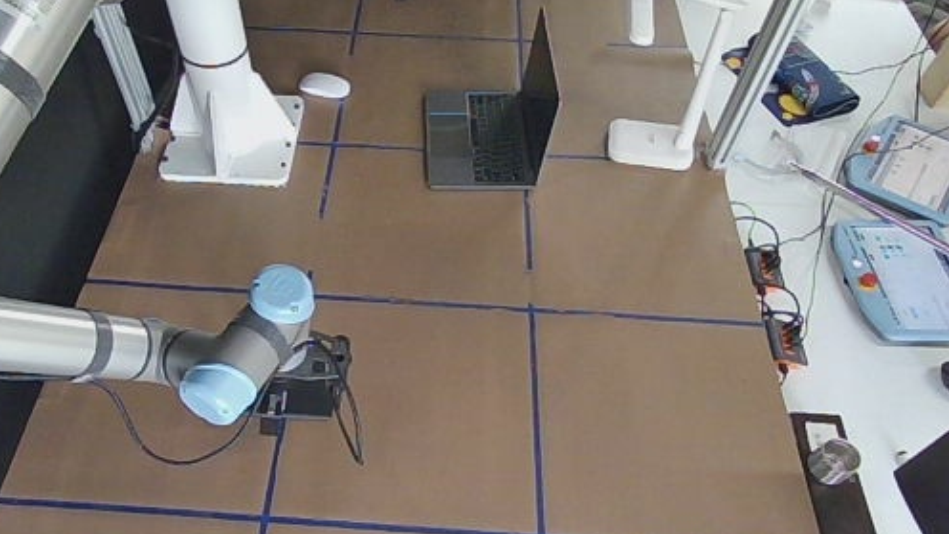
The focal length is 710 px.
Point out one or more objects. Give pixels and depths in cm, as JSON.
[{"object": "grey open laptop", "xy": [486, 140], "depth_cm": 147.4}, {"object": "metal cup", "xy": [833, 462], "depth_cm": 108.1}, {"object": "metal rod tool", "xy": [827, 182], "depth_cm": 155.5}, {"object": "white desk lamp", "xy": [640, 142], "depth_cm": 145.4}, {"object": "orange black electronics board", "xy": [783, 333], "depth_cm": 129.0}, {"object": "white computer mouse", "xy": [326, 85], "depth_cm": 156.3}]
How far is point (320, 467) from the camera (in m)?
1.068
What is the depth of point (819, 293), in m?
1.381
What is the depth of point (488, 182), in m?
1.407
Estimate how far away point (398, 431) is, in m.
1.106
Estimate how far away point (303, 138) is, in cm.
148.5
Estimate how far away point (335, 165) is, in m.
1.443
